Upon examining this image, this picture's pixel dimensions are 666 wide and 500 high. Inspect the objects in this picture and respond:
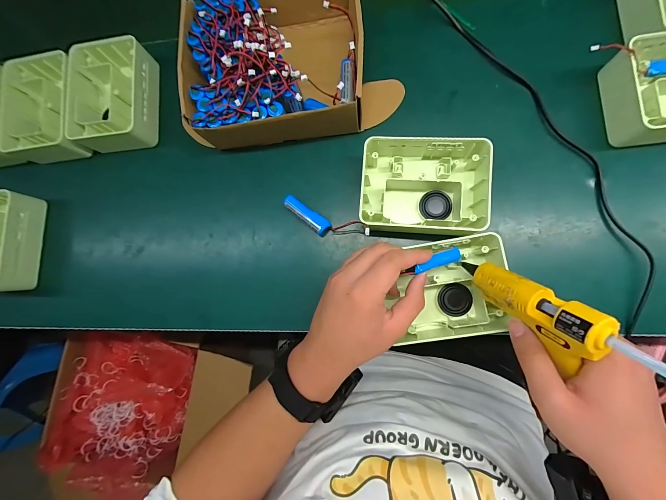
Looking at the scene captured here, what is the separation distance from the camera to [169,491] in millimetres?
307

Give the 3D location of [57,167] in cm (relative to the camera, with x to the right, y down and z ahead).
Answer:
(-41.7, -12.4, 44.0)

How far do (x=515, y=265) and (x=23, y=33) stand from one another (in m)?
1.269

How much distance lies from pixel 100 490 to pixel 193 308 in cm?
75.0

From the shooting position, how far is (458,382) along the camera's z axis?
16.63 inches

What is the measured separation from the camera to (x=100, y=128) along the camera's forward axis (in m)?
0.419

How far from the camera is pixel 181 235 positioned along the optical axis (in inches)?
16.14

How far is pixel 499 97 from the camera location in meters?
0.363

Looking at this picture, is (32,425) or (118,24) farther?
(32,425)

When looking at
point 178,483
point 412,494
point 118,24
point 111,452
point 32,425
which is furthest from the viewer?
point 32,425

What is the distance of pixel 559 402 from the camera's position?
234 millimetres

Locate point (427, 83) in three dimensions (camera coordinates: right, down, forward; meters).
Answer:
(0.126, -0.221, 0.387)

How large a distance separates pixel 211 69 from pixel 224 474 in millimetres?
453

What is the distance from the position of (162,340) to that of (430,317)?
73.2 cm

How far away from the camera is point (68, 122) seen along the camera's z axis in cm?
40.2

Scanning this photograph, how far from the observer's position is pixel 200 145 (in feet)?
1.392

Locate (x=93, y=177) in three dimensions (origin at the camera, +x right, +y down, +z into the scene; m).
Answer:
(-0.364, -0.110, 0.442)

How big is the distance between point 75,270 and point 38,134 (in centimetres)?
21.1

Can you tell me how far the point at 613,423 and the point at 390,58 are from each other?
456 mm

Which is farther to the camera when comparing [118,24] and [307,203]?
[118,24]

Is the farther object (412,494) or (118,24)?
(118,24)

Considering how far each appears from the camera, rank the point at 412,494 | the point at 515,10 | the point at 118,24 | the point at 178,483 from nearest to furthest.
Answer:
the point at 412,494 < the point at 178,483 < the point at 515,10 < the point at 118,24

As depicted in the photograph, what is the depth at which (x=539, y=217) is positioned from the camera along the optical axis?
349 mm
